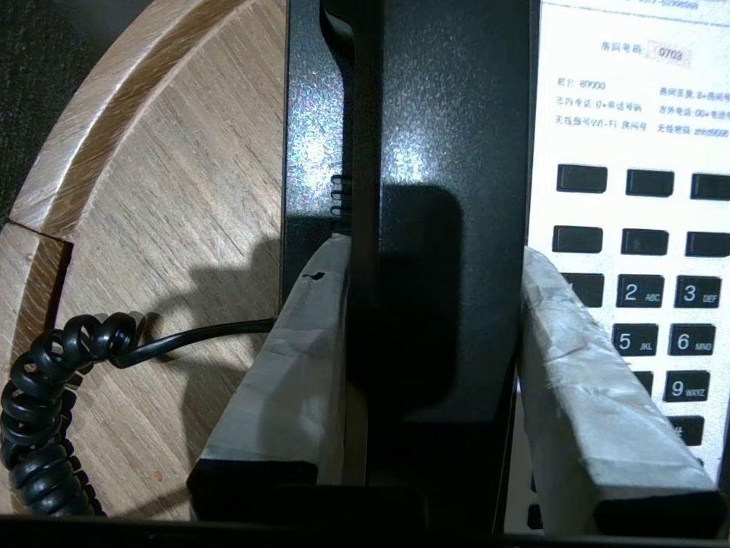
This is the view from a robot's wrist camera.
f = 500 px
How far off is the keys at (641, 291) from whoever took this picture? Round it. 6in
I want to know how far the phone handset at (442, 229) is from the camera. Round it. 3in
how much deeper in the frame is pixel (268, 36) than pixel (429, 245)
Round it. 4in
Compute the depth of pixel (249, 218) in camera coordinates. Round it. 7in
How far off is the phone handset at (442, 229) from the keys at (641, 291)? Round it. 4in
Which is more close to camera, pixel (594, 357) or pixel (76, 309)? pixel (594, 357)
Could you figure out which of pixel (23, 43) and pixel (458, 61) is farther away? pixel (23, 43)
